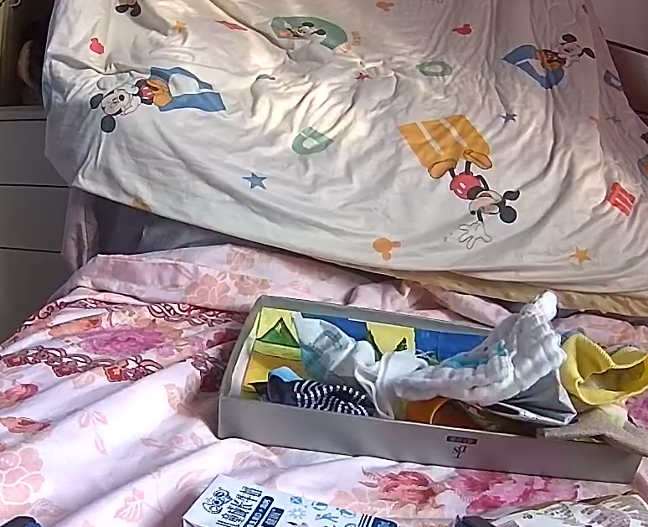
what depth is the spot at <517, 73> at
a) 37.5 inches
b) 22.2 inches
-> a
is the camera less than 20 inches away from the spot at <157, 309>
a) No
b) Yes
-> a
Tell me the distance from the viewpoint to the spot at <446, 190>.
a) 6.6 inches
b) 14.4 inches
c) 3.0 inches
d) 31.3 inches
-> d
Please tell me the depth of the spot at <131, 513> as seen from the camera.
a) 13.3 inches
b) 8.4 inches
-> a
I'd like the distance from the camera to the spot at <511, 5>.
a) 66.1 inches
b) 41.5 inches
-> b
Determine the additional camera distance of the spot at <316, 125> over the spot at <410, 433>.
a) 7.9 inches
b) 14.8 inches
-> b
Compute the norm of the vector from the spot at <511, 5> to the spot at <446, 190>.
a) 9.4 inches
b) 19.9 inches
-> b
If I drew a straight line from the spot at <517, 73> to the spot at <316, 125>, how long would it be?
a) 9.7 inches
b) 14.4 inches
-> b
